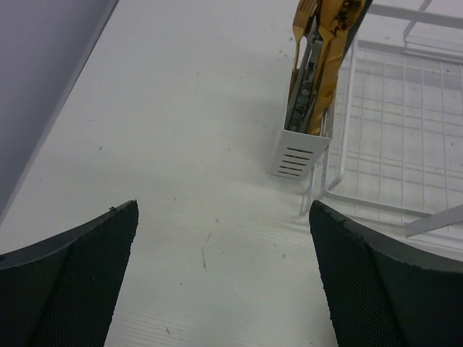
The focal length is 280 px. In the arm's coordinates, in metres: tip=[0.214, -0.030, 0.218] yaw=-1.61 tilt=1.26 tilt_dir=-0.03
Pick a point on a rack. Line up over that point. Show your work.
Rack: at (389, 170)
Where the gripper would land: (226, 266)
Gap right in the picture ~ 0.222 m
Gap up in the picture ~ 0.127 m
Picture right, in the arm's axes = (cos(yaw), sin(yaw)) = (cos(-1.61), sin(-1.61)) = (-0.039, -0.999)
Picture up, in the arm's axes = (-sin(yaw), cos(yaw)) = (0.999, -0.039)
Move = gap right * picture right + gap up * picture up = 0.222 * (-0.039, -0.999) + 0.127 * (0.999, -0.039) = (0.118, -0.227) m
Target = tip + move = (0.214, -0.030) + (0.118, -0.227) = (0.332, -0.257) m
Length of the move = sqrt(0.118**2 + (-0.227)**2) = 0.256 m
Lined up before the move (within 0.02 m)? 0.256 >= 0.02, so no
